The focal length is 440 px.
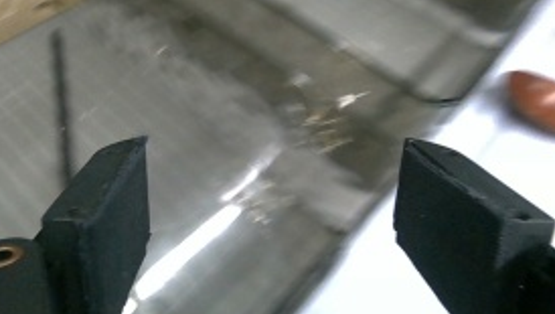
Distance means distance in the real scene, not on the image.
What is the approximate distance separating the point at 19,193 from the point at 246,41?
0.140m

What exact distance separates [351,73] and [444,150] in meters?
0.102

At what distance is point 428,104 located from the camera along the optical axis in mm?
176

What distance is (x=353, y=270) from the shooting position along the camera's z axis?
0.703 feet

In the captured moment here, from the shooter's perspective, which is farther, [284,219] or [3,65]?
[3,65]

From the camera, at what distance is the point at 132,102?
0.251m

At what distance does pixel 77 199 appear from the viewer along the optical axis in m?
0.071

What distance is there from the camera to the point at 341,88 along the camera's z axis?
7.76 inches

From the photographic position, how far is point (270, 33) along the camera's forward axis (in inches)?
8.09

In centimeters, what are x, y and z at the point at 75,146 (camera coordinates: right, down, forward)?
(-11.1, -0.5, 23.1)

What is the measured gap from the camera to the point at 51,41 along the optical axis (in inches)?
10.57

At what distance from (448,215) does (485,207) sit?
0.033 feet

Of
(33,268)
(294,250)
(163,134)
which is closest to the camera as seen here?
(33,268)

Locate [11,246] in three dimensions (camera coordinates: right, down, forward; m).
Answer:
(-0.041, 0.014, 0.064)

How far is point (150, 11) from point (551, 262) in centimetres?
20.2

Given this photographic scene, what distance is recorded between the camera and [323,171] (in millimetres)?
241

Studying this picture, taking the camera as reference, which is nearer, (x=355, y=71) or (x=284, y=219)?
(x=355, y=71)

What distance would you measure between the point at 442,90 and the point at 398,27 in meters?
0.059

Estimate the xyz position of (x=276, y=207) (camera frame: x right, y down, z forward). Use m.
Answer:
(-0.001, 0.026, 0.227)

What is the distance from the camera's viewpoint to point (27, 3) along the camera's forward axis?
26.8 centimetres

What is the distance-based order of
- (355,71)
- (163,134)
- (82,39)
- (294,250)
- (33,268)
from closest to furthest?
(33,268) → (355,71) → (294,250) → (163,134) → (82,39)

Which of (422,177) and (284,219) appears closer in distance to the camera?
(422,177)

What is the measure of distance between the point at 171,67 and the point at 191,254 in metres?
0.103
